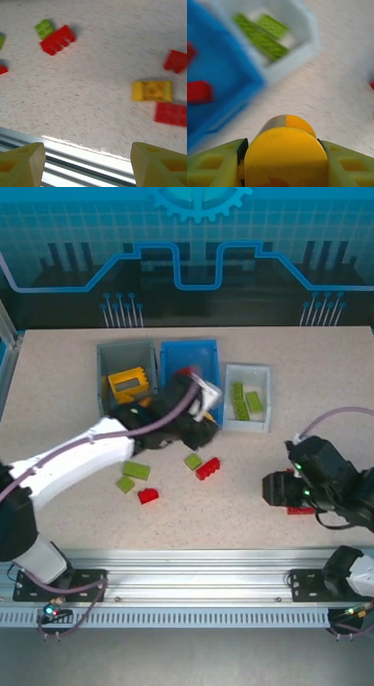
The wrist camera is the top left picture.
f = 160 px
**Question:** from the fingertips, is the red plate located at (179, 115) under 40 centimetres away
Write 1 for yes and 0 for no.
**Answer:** 1

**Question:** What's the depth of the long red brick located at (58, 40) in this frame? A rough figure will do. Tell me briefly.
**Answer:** Around 29 centimetres.

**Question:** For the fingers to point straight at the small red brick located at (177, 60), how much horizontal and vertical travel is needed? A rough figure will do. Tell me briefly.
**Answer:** 13 centimetres right and 1 centimetre up, then it's aligned.

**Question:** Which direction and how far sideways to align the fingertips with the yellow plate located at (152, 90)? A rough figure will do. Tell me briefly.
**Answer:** 10 centimetres right, roughly.

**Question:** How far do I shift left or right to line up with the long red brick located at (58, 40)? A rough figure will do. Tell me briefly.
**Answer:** My estimate is 5 centimetres left.

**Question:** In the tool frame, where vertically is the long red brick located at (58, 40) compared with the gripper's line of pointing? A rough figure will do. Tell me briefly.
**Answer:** That's 3 centimetres up, gripper frame.

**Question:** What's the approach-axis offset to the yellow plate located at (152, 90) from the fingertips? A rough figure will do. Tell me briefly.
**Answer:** The yellow plate located at (152, 90): 15 centimetres.

